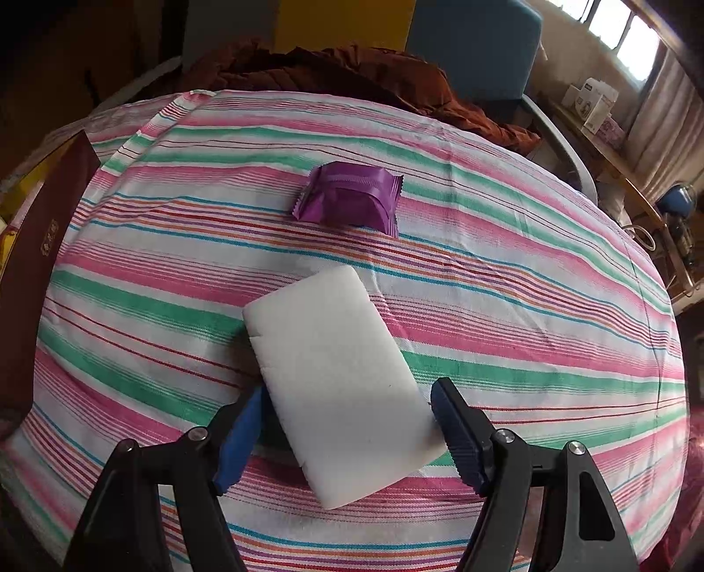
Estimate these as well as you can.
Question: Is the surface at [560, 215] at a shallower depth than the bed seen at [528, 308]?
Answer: Nope.

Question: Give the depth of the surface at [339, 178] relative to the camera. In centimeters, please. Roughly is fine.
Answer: 15 cm.

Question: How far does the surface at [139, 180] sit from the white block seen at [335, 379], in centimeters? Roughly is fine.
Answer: I'd say 23 cm.

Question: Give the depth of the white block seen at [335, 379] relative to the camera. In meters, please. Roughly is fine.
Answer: It's roughly 0.11 m from the lens.

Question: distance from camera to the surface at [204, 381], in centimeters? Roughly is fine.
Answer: Maybe 12 cm.

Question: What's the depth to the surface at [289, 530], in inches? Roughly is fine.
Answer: Roughly 4 in from the viewpoint.

